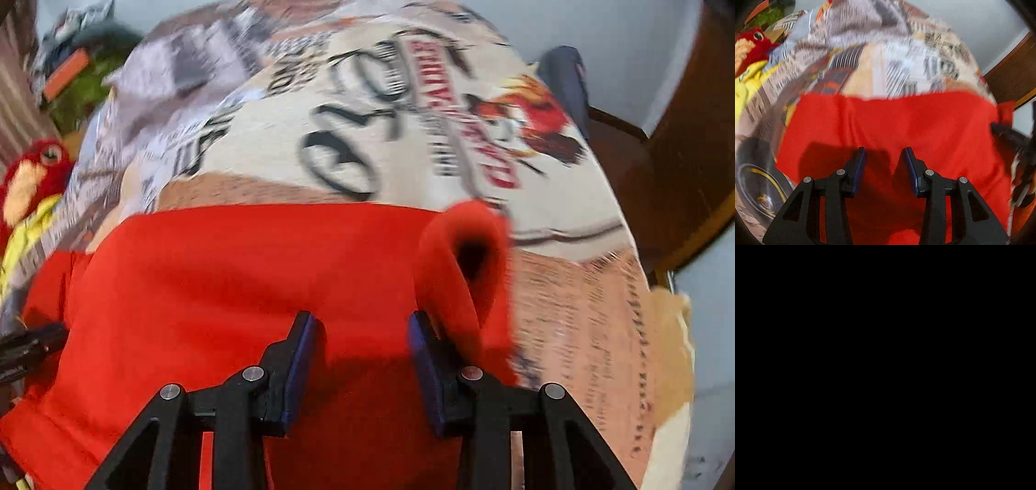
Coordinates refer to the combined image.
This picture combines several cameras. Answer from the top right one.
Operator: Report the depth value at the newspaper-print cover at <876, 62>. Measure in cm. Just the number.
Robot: 20.9
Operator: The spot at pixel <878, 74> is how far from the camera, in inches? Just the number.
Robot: 8.1
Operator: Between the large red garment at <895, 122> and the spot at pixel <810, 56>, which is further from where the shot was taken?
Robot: spot at pixel <810, 56>
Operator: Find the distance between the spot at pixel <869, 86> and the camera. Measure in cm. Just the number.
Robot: 19.4
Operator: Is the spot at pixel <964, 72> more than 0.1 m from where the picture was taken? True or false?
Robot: true
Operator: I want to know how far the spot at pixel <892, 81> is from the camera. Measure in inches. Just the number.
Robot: 8.1
